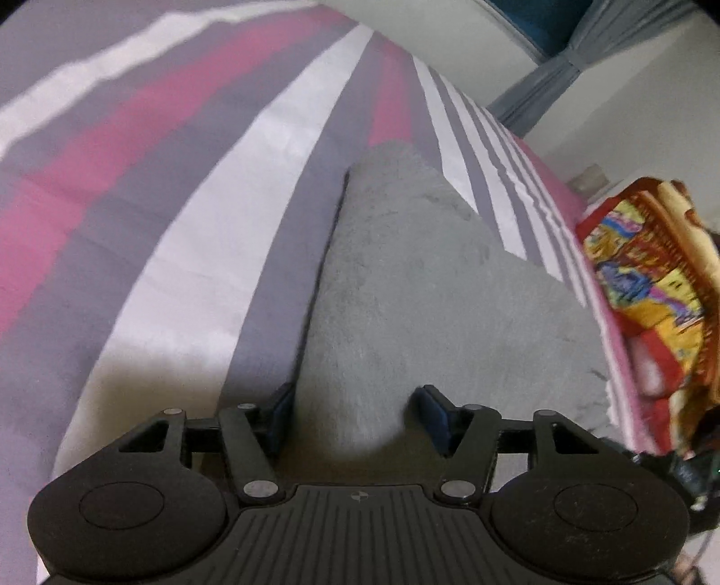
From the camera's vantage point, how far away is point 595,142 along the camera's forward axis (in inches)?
57.20

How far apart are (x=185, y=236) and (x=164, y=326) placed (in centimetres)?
4.9

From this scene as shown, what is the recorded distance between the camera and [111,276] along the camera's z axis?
11.2 cm

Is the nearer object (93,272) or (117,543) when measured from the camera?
(117,543)

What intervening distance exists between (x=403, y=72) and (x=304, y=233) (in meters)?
0.607

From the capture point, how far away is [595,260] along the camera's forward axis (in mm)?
755

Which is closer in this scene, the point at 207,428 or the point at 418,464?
the point at 207,428

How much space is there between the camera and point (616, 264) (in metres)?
0.697

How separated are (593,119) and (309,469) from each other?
238.7 centimetres

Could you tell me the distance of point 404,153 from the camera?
0.244m

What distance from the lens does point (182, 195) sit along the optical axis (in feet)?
0.495

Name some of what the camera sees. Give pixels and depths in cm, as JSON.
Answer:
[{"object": "bed sheet", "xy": [189, 234], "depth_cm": 14.3}, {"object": "grey fleece pants", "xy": [418, 288], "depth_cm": 19.1}, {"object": "colourful folded blanket", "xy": [648, 288], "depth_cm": 61.1}]

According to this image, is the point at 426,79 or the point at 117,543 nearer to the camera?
the point at 117,543

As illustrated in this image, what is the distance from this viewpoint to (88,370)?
0.305 ft

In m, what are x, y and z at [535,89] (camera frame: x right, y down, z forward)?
(0.983, -1.267, 1.412)

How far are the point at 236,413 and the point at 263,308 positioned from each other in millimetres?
66

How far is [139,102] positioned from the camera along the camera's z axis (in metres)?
0.159

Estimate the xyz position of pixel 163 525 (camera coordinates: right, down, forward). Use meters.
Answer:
(-0.036, 0.039, 0.044)
